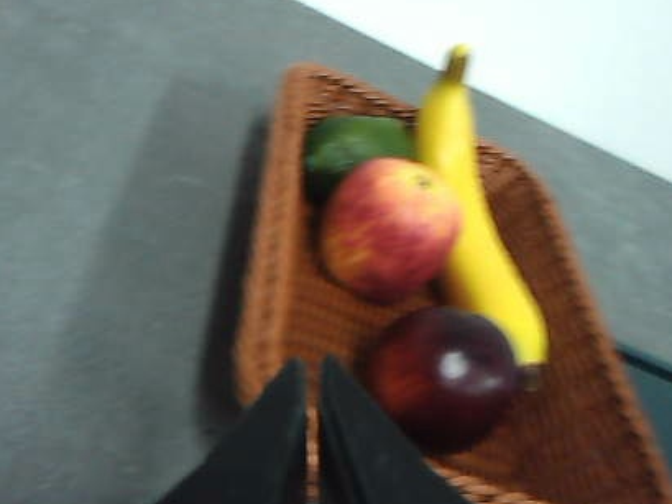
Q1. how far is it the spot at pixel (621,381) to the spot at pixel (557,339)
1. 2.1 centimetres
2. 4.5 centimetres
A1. 2.

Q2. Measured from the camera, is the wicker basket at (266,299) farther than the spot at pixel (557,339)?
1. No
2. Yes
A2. 1.

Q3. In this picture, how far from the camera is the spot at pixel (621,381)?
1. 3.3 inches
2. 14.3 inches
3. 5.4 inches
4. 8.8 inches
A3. 2.

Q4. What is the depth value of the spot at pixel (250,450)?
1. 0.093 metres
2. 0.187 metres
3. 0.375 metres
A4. 1.

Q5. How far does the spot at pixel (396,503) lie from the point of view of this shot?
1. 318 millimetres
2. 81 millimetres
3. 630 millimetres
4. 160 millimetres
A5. 2.

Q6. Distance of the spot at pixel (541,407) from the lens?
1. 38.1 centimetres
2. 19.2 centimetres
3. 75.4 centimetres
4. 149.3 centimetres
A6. 1.

